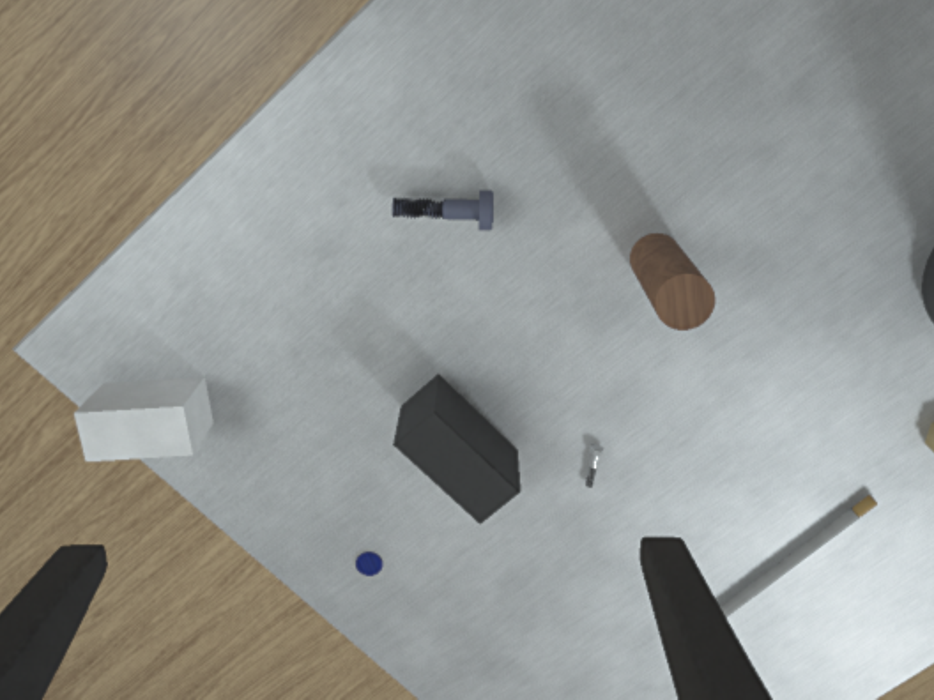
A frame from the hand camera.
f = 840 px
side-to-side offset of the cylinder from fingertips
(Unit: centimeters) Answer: 11.7 centimetres to the right.
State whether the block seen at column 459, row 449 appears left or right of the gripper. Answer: Right.
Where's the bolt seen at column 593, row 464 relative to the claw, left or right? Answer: Right.
